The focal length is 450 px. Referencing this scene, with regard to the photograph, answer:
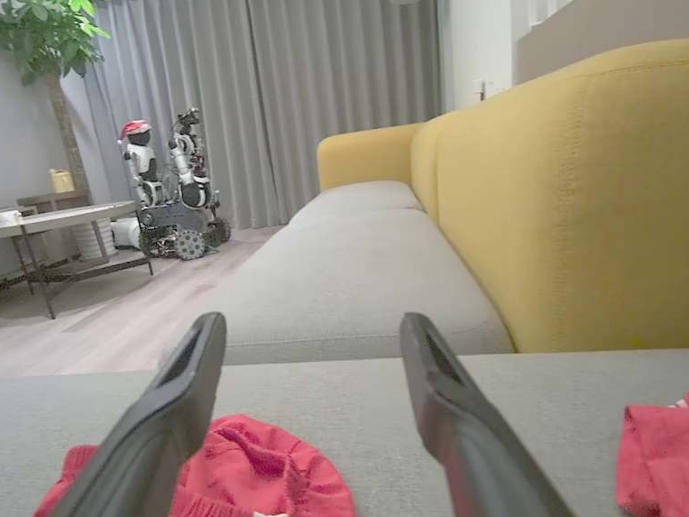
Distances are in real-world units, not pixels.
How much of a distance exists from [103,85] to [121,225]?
1292 mm

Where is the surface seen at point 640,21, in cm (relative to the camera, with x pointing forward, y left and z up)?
(91.2, -56.7, 45.5)

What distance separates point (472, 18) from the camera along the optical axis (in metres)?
2.32

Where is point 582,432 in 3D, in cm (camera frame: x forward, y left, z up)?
(32.8, -17.3, -12.7)

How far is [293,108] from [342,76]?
1.490 feet

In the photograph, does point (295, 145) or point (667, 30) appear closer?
point (667, 30)

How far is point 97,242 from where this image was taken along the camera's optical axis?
3.17 m

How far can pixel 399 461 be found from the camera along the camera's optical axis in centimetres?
31.0

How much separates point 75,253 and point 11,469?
11.179 ft

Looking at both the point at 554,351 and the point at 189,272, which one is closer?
the point at 554,351

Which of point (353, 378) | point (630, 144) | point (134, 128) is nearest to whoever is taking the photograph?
point (353, 378)

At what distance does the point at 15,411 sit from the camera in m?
0.44

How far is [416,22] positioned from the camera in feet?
11.36

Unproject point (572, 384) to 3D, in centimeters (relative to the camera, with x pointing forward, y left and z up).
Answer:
(40.0, -20.0, -11.2)

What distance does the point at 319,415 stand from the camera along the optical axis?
374 mm

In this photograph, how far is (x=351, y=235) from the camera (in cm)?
119.3

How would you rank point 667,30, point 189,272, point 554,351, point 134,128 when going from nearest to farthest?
point 554,351 < point 667,30 < point 189,272 < point 134,128

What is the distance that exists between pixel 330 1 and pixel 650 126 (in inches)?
137.40

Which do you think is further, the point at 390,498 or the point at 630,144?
the point at 630,144

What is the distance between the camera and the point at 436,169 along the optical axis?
1.66 metres

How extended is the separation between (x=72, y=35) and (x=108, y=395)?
11.213ft

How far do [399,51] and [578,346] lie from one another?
3.37 metres

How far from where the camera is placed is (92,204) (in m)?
3.17
